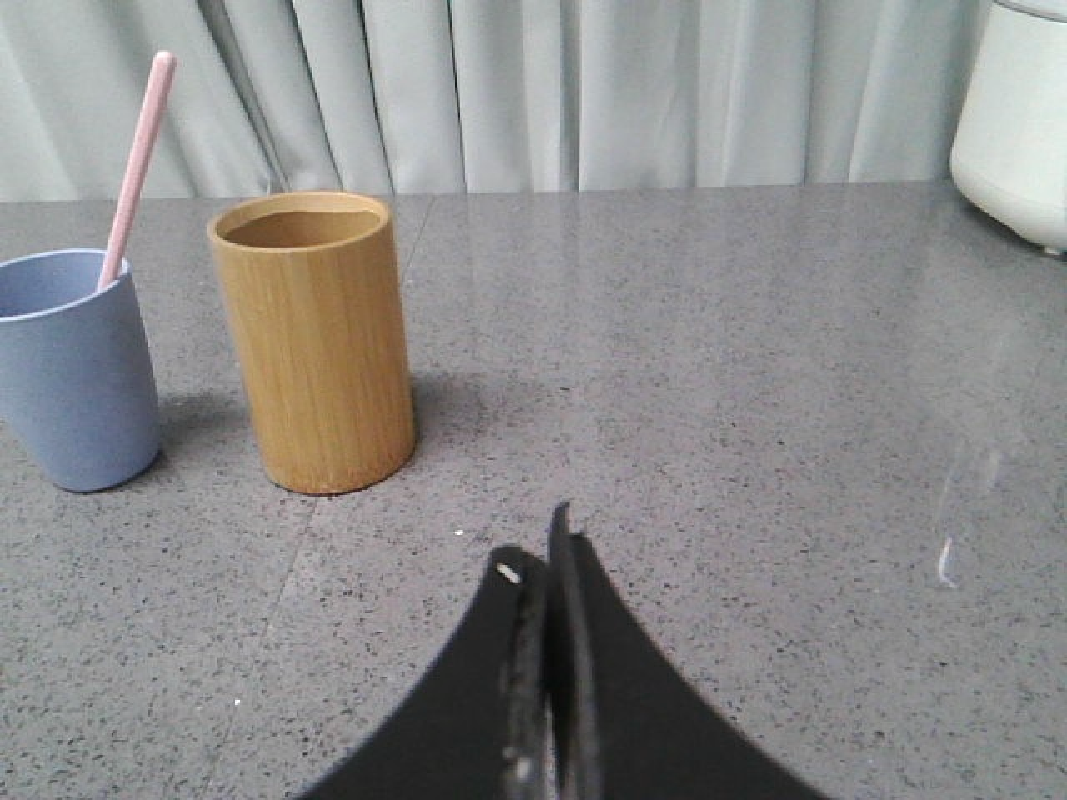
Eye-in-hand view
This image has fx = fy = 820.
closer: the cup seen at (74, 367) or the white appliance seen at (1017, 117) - The cup
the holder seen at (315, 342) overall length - 14.9 cm
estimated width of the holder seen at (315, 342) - 7.9 cm
